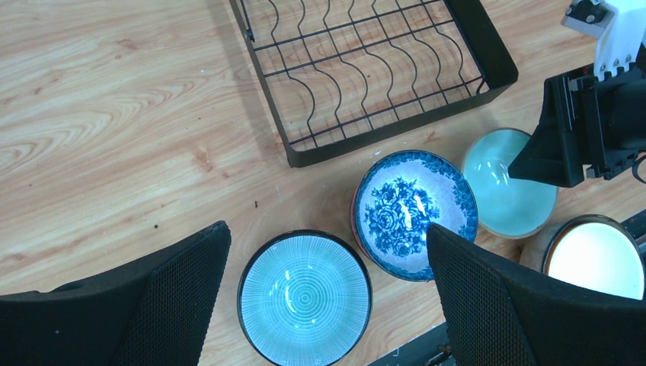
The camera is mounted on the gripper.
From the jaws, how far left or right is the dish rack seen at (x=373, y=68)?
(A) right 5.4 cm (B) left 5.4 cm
A
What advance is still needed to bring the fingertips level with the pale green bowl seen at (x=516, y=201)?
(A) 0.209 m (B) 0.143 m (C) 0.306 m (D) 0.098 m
B
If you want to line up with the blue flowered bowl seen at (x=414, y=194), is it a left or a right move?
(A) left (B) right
B
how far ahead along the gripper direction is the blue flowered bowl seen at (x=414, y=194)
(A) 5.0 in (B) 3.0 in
A
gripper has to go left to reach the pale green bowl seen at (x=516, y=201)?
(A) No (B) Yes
A
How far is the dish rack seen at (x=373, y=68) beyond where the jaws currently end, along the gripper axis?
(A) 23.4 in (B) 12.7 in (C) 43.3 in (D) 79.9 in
B
